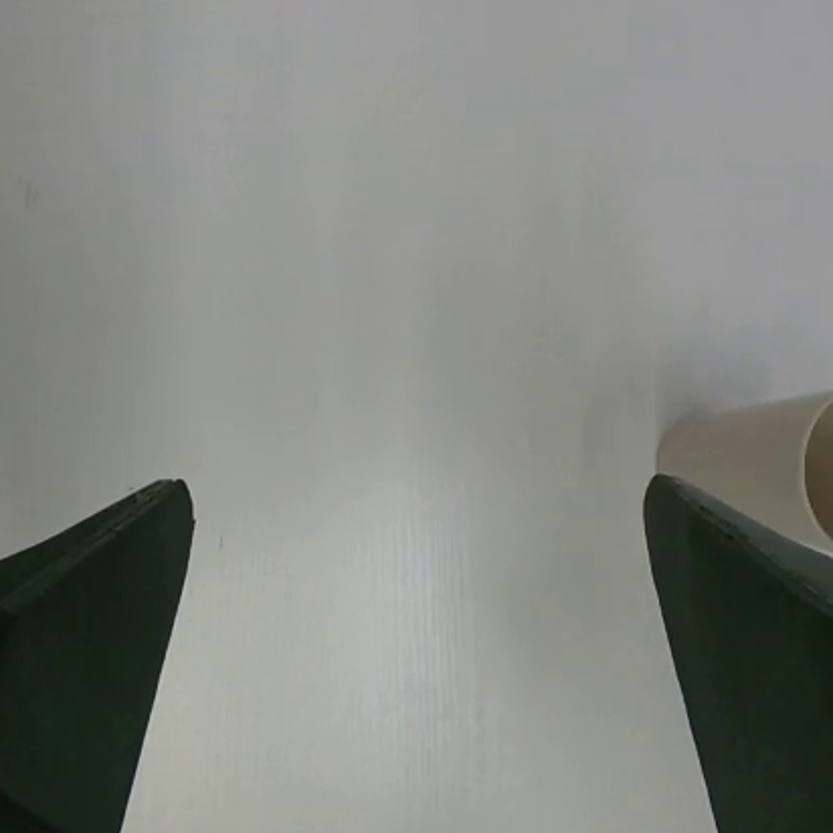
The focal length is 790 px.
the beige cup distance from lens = 18.0 inches
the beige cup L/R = right
